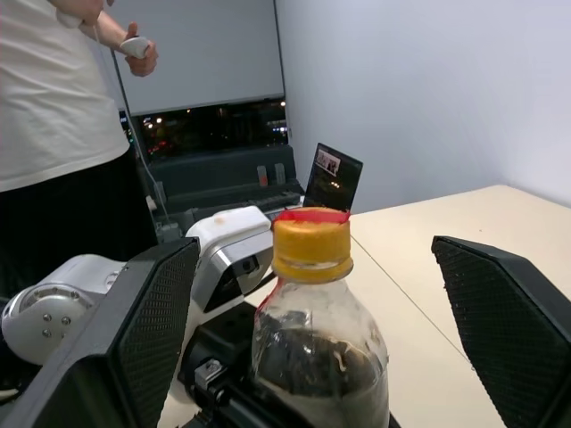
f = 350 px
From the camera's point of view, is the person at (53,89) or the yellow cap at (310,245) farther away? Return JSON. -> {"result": "person"}
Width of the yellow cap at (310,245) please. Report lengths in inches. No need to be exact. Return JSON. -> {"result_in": 1}
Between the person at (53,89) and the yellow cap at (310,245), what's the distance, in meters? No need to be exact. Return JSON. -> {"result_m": 0.80}
